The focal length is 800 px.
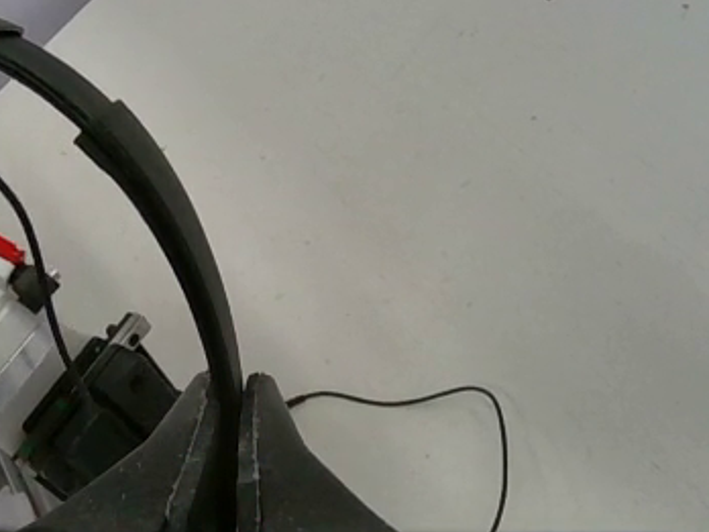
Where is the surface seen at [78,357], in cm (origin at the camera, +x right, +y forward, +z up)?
(-11.8, 33.0, -3.9)

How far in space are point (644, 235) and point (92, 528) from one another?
466mm

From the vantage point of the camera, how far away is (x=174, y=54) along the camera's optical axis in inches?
28.94

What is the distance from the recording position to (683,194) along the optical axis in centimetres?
49.5

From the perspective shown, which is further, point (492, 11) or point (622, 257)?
point (492, 11)

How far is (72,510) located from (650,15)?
1.847 ft

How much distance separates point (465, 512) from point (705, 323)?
0.17 m

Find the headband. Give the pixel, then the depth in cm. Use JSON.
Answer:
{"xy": [108, 147], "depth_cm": 10.9}

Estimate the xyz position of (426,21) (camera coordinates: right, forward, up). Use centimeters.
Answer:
(5.4, 63.3, 18.8)

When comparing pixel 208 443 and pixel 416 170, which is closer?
pixel 208 443

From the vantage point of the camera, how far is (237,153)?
648 mm

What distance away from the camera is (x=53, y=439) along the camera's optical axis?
0.31 metres

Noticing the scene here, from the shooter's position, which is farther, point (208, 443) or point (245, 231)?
point (245, 231)

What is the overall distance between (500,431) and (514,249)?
0.387 feet

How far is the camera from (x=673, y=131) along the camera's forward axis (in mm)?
516

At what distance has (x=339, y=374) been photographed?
1.729 ft

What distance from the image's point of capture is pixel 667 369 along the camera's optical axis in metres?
0.45

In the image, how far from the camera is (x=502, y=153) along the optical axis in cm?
55.5
